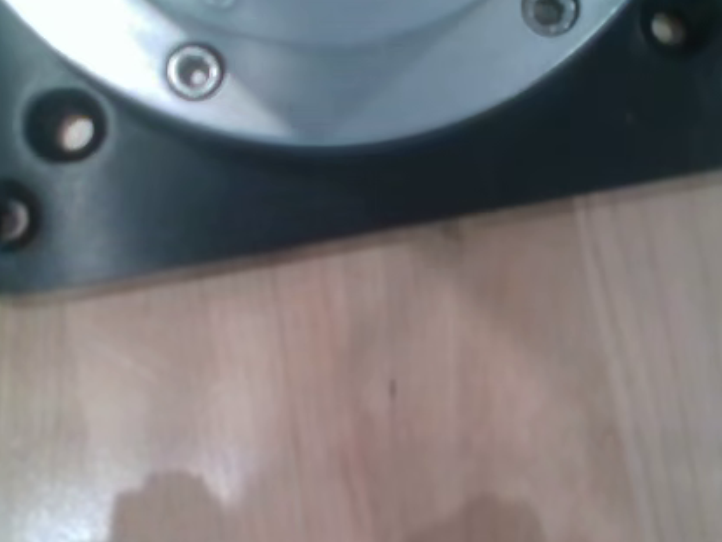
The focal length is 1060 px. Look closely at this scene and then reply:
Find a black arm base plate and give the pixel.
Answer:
(368,155)

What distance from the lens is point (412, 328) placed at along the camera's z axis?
0.17 m

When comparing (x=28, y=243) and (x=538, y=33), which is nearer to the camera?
(x=538, y=33)

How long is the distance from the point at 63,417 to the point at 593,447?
0.09 metres

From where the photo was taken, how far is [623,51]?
0.519 ft

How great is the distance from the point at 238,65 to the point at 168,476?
0.07 meters

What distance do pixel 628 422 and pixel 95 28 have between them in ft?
0.34

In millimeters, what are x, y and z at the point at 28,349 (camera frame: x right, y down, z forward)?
(-53, 13, 173)

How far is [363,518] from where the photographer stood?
171 millimetres

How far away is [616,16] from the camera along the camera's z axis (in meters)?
0.16

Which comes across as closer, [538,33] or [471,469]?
[538,33]

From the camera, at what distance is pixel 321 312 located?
174mm

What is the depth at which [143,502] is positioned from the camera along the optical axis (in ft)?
0.56

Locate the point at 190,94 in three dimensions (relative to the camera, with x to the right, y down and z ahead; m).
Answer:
(-0.024, -0.025, 0.155)

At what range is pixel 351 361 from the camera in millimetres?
173

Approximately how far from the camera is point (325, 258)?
174 millimetres
